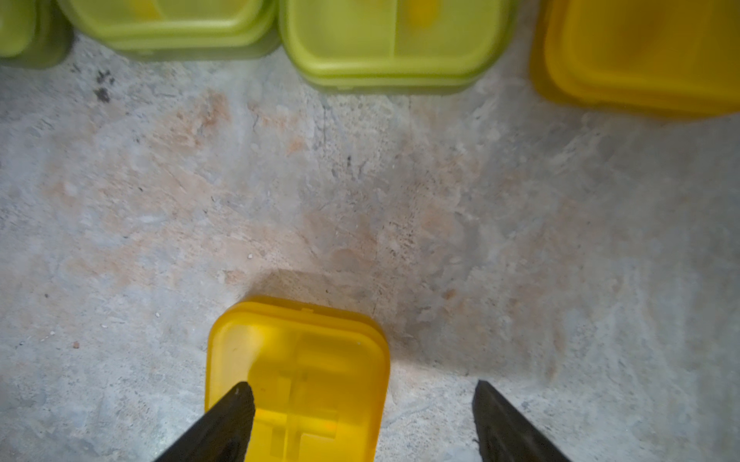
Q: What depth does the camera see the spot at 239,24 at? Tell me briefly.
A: Depth: 80 mm.
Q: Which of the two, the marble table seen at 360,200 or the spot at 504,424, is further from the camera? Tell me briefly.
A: Farther: the marble table seen at 360,200
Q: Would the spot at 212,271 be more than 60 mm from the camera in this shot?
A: Yes.
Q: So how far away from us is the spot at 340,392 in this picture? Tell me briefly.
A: Approximately 104 mm.
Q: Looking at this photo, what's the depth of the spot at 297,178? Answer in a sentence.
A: The depth is 107 mm.
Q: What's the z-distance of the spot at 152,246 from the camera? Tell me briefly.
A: Looks like 116 mm.
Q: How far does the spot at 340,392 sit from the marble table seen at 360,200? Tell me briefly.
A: Roughly 73 mm in a straight line.
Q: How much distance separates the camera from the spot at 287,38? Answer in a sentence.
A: That's 80 mm.
